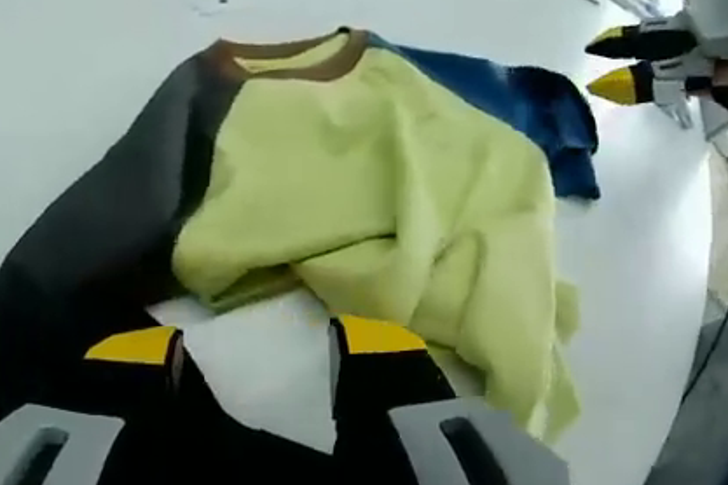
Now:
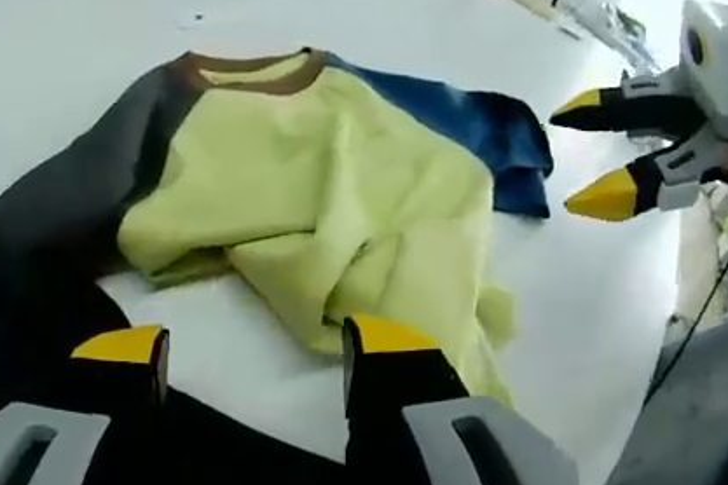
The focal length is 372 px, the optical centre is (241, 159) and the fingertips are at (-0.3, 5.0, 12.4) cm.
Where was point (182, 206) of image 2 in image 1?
[238, 219]
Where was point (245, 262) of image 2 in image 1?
[315, 277]
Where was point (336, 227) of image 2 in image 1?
[413, 232]
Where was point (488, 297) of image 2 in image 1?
[559, 293]
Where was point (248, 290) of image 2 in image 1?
[318, 305]
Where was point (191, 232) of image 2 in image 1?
[253, 249]
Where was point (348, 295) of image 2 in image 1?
[428, 306]
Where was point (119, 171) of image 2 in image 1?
[164, 182]
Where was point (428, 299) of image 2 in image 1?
[511, 303]
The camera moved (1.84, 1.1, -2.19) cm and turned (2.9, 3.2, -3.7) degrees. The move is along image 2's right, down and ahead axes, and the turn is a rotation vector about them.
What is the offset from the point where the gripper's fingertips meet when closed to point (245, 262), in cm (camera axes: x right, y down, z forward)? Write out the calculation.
Same point in image 1: (315, 277)
Lens distortion: too large to triangulate
Depth by eye ≈ 16.9 cm
Right of the camera = (x - centre x) · depth / focal length = (245 - 241) · 16.9 / 372 = 0.2 cm
Down from the camera = (y - centre y) · depth / focal length = (262 - 159) · 16.9 / 372 = 4.7 cm
From the fingertips = (right, down, depth) - fingertips = (0.2, 4.7, 16.9) - (-0.3, 5.0, 12.4) = (0.5, -0.3, 4.5) cm
If I closed now, would that point be between the fingertips? no
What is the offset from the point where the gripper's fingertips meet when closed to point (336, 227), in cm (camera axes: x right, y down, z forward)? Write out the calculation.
Same point in image 1: (413, 232)
Lens distortion: too large to triangulate
Depth by eye ≈ 16.3 cm
Right of the camera ≈ 4.3 cm
Down from the camera ≈ 3.1 cm
From the fingertips = (right, down, depth) - fingertips = (4.3, 3.1, 16.3) - (-0.3, 5.0, 12.4) = (4.6, -1.9, 3.9) cm
If I closed now, would that point be between the fingertips? no
